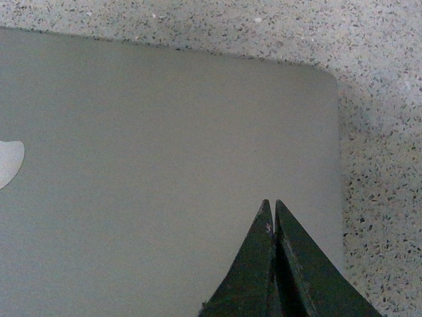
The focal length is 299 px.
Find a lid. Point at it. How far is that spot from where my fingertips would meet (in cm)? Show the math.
Where the fingertips would meet: pixel (263, 207), depth ≈ 10.0 cm
Lid: pixel (165, 152), depth ≈ 17.5 cm
Ahead = object depth - fingertip depth = 17.5 - 10.0 = 7.5 cm
Right of the fingertips ≈ -5.1 cm
Down from the fingertips ≈ -1.6 cm
Total distance = √(ahead² + right² + down²) = √(7.5² + (-5.1)² + (-1.6)²) = 9.2 cm
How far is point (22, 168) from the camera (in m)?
0.179
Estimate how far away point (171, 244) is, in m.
0.162
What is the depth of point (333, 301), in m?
0.060
